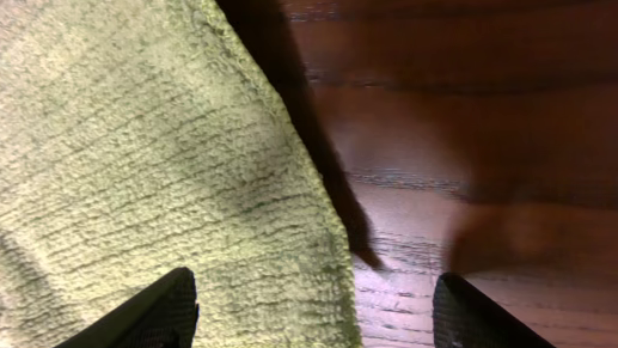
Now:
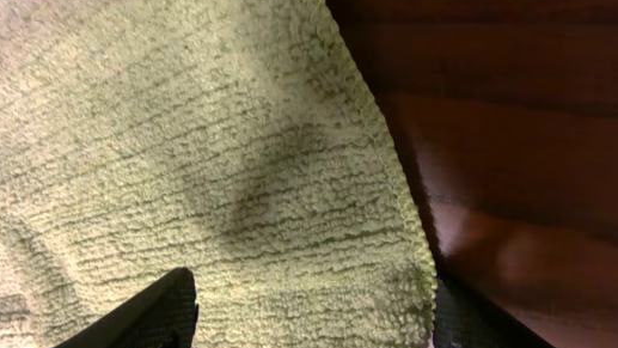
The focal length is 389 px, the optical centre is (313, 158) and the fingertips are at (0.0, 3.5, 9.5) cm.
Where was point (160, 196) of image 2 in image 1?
[112, 184]
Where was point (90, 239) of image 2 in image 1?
[56, 232]
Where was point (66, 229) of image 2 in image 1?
[33, 224]
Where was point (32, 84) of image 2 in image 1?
out of view
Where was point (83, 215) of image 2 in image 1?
[47, 210]
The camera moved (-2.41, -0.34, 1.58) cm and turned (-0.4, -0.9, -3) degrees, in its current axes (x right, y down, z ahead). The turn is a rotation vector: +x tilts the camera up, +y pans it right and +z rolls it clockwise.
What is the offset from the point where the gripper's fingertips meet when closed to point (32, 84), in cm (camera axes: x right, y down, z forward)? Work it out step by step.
Same point in image 1: out of view, so can't triangulate
Estimated depth ≈ 11.6 cm
Right of the camera = (x − centre x) × depth ÷ focal length = (32 − 313) × 11.6 ÷ 389 = -8.4 cm
Down from the camera = (y − centre y) × depth ÷ focal length = (84 − 158) × 11.6 ÷ 389 = -2.2 cm
Offset = (right, down, depth) − fingertips = (-8.4, -2.2, 11.6) − (0.0, 3.5, 9.5) = (-8.4, -5.7, 2.1) cm
Between the fingers? no
